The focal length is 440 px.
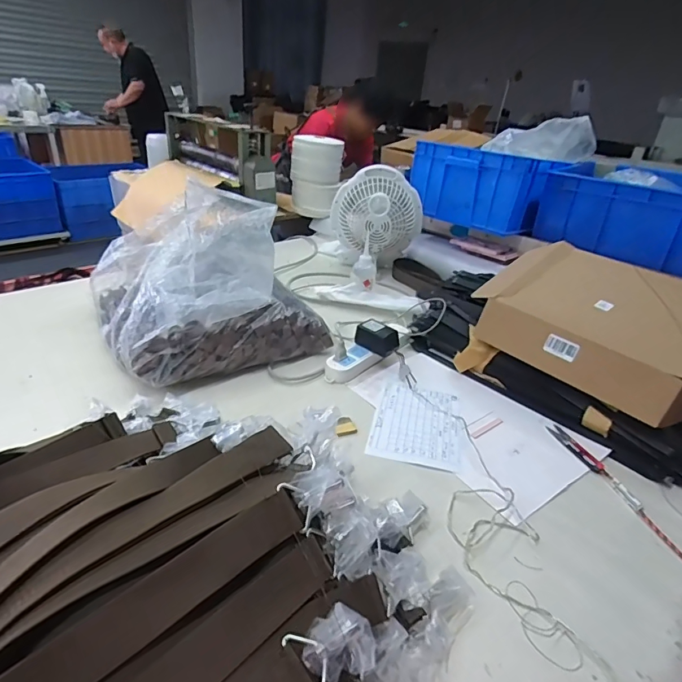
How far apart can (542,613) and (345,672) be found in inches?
9.41

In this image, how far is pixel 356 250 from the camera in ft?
4.163

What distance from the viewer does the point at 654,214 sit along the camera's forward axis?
1044 millimetres

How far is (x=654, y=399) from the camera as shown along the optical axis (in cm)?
67.7

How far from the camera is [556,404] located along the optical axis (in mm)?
774

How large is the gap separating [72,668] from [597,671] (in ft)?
1.473

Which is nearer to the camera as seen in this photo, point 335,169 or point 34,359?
point 34,359

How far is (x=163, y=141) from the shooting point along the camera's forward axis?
181.8 cm

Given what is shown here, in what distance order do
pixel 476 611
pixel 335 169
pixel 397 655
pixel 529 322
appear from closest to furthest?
1. pixel 397 655
2. pixel 476 611
3. pixel 529 322
4. pixel 335 169

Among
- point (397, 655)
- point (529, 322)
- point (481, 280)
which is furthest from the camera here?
point (481, 280)

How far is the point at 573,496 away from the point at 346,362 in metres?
0.416

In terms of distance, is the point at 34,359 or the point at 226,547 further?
the point at 34,359

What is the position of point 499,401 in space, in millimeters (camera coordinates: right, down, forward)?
(287, 108, 802)

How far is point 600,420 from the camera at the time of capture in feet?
2.407

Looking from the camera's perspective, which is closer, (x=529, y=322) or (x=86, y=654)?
(x=86, y=654)

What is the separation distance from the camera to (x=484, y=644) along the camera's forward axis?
0.433 meters

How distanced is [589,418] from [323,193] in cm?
113.1

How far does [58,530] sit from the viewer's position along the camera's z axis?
0.372 meters

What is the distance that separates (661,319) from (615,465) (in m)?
0.259

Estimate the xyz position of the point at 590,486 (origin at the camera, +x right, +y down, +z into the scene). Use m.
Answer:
(0.361, 0.210, 0.642)

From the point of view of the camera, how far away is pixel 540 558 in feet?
1.725

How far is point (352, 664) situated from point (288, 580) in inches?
3.14

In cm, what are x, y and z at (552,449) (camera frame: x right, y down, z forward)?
(33.6, 17.2, 70.5)
